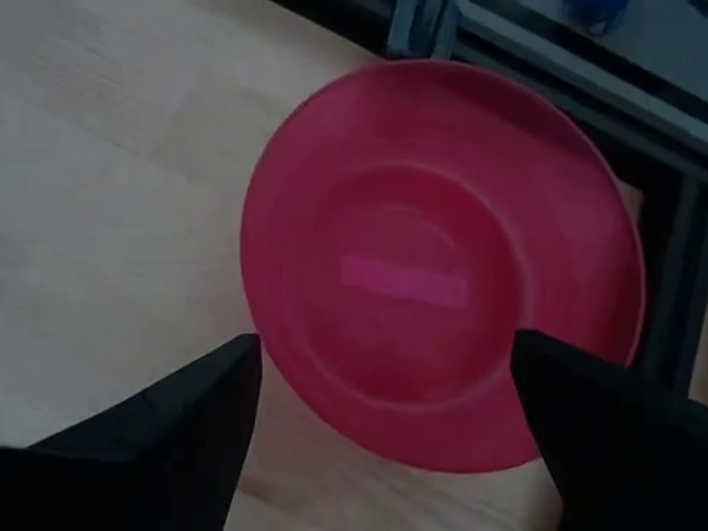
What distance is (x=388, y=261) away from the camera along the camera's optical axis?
170mm

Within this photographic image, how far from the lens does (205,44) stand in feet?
0.589

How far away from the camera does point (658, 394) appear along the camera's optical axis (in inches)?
2.90

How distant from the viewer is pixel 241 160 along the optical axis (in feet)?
0.563

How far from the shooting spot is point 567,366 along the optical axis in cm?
8.5

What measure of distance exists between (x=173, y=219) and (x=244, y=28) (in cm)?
8.1

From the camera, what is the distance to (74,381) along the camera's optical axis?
14.4 centimetres

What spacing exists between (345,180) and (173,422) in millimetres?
118

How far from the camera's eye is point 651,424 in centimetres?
6.5

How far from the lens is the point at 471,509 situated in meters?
0.159

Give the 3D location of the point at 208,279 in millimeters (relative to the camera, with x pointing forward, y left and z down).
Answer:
(159, 49, 5)

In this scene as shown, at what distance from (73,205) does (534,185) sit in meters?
0.157

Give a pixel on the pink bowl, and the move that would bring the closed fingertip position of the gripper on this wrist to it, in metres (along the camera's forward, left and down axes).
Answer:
(444, 258), offset (0.065, -0.025, -0.022)

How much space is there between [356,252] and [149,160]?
0.079 m

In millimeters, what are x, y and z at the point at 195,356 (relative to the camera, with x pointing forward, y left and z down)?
(153, 51, 29)
